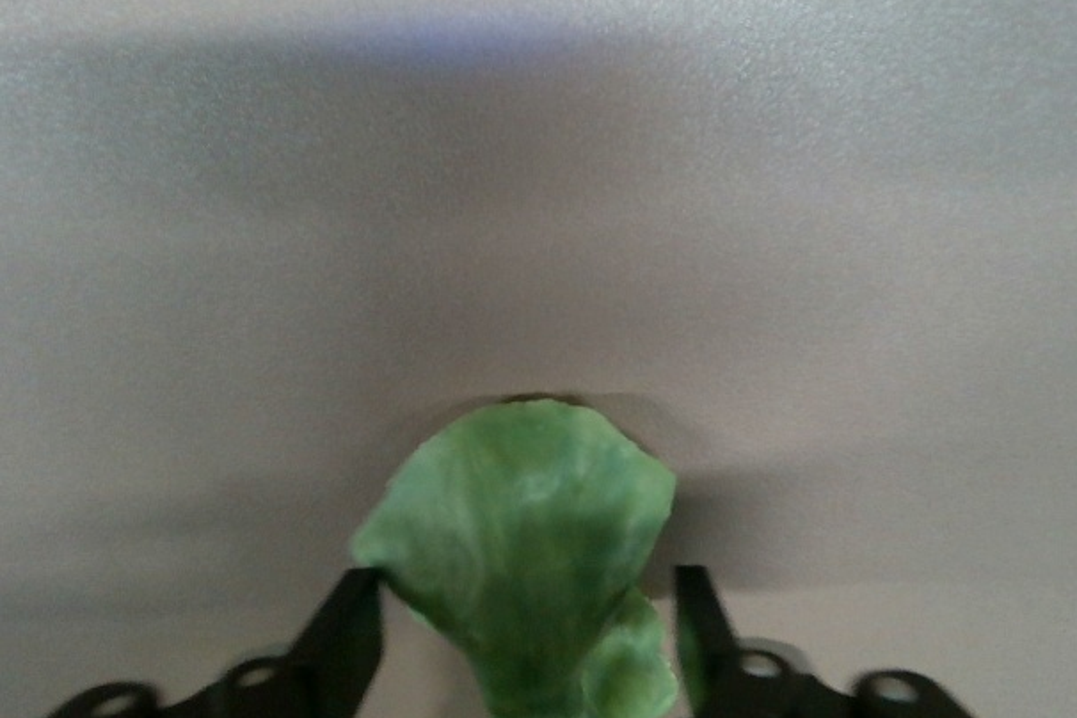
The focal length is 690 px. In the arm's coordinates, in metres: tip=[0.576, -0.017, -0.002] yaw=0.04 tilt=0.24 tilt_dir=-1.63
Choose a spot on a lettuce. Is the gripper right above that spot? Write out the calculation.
Lettuce: pixel (525, 560)
Where the gripper would land: (527, 590)
Offset right in the image ≈ 0.002 m
Offset up in the image ≈ 0.029 m
Image right, in the arm's axes = (cos(yaw), sin(yaw)) = (cos(0.04), sin(0.04)) = (0.999, 0.040)
Image up, in the arm's axes = (-sin(yaw), cos(yaw)) = (-0.040, 0.999)
Move = offset right × image right + offset up × image up = 0.002 × (0.999, 0.040) + 0.029 × (-0.040, 0.999) = (0.001, 0.029) m
Target = tip + move = (0.576, -0.017) + (0.001, 0.029) = (0.577, 0.012) m
Length of the move = √(0.001² + 0.029²) = 0.029 m
Lined up (within 0.02 m)? 0.029 ≥ 0.02, so no
